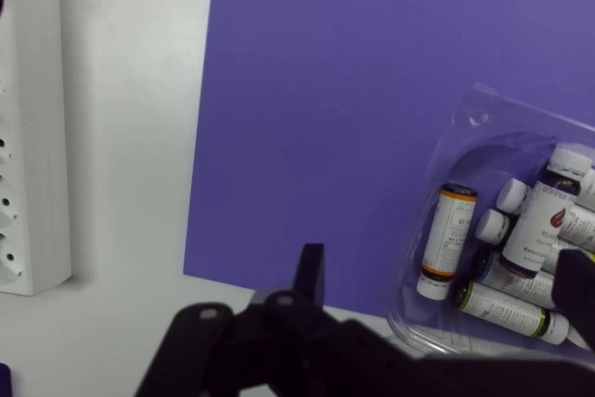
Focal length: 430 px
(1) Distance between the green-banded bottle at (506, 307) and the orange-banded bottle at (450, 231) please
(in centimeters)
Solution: 6.6
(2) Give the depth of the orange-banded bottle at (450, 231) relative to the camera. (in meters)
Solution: 0.278
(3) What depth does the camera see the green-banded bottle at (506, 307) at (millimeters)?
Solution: 288
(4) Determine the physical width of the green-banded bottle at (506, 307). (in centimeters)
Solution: 2.1
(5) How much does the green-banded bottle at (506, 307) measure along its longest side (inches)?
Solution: 3.1
